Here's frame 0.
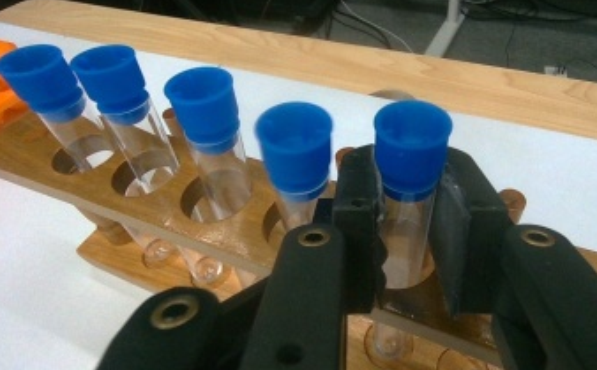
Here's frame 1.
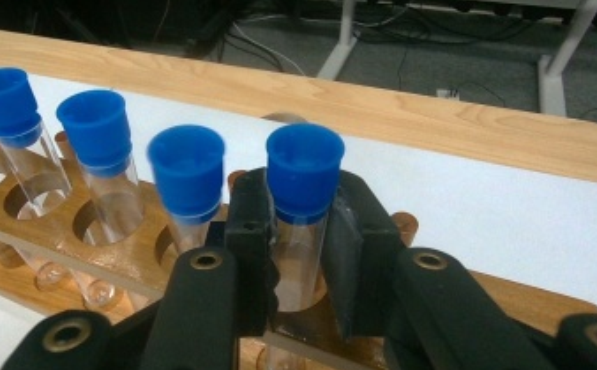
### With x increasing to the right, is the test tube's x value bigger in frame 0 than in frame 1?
yes

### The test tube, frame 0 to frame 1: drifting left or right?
left

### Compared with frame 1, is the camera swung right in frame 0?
no

